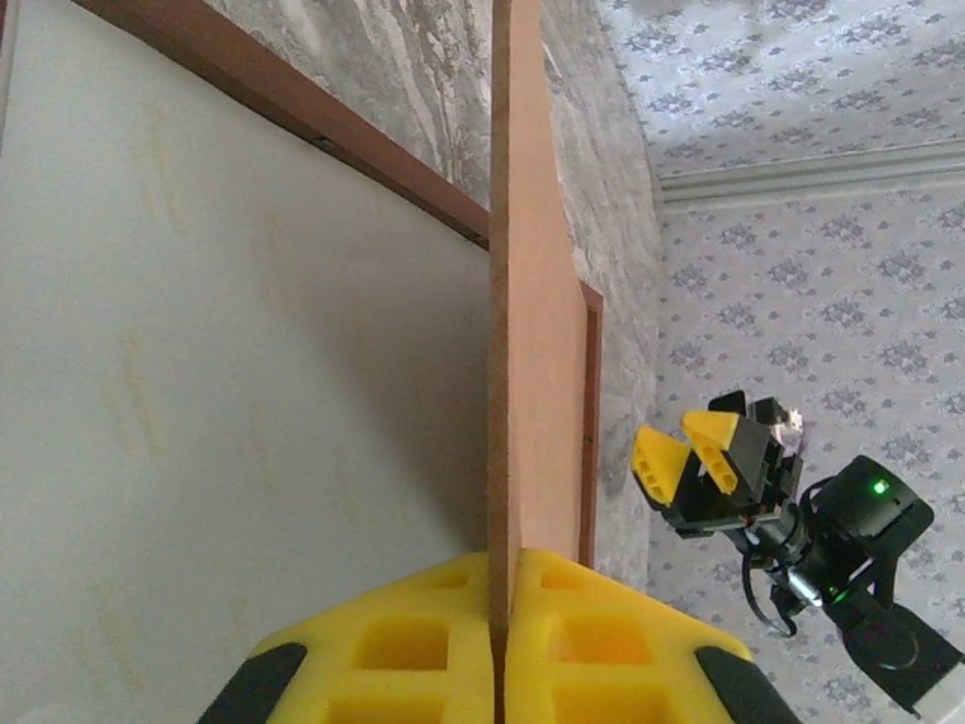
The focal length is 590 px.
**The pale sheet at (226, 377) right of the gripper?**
no

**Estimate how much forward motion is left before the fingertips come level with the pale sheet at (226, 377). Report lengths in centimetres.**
about 8.7cm

